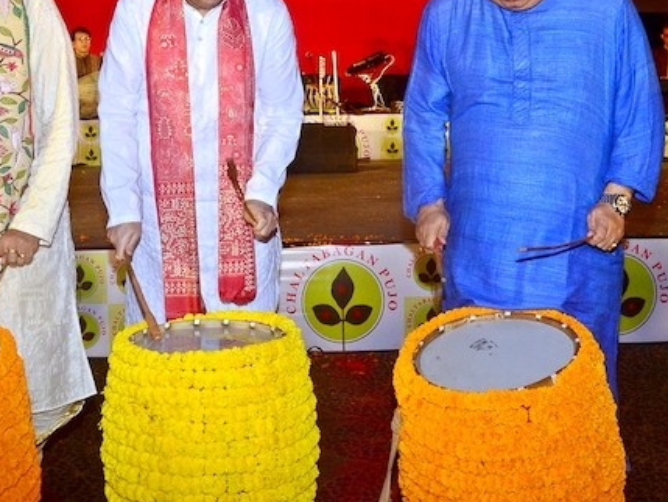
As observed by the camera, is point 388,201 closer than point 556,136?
No

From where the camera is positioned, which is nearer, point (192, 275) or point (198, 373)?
point (198, 373)

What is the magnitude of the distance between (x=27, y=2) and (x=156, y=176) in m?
0.52

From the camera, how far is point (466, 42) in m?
2.14

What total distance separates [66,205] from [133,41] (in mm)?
464

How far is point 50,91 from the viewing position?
241 centimetres

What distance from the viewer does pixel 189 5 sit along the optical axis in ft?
7.63

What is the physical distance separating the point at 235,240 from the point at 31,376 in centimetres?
64

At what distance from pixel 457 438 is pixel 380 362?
2.01 meters

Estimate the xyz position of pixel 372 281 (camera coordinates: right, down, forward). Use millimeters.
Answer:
(153, 118, 3735)

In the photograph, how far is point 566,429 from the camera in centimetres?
161

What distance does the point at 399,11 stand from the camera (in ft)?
33.2

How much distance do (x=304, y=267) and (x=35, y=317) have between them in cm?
140

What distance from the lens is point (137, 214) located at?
2359 millimetres

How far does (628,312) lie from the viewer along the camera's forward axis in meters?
3.73

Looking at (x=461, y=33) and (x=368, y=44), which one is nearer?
(x=461, y=33)

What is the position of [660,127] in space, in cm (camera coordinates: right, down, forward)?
(75, -28, 215)

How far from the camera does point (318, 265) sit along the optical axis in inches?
147

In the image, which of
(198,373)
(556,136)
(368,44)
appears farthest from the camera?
(368,44)

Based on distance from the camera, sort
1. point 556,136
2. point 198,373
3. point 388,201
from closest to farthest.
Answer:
point 198,373
point 556,136
point 388,201

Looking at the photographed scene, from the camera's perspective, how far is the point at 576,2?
2.07 metres

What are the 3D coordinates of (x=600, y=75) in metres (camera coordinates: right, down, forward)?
(0.59, -0.39, 2.10)

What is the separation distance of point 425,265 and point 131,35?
1.78m
